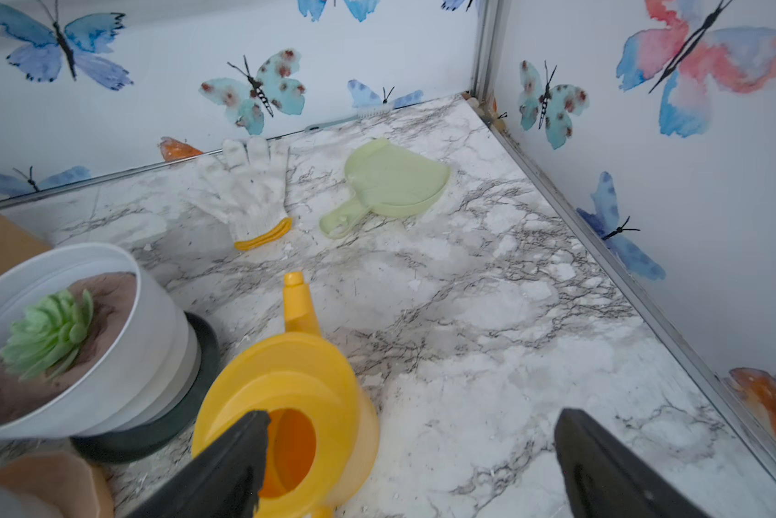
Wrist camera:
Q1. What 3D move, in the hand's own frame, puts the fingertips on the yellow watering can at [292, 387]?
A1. 72 millimetres to the left / 57 millimetres down / 67 millimetres forward

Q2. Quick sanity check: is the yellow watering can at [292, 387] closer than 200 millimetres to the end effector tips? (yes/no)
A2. yes

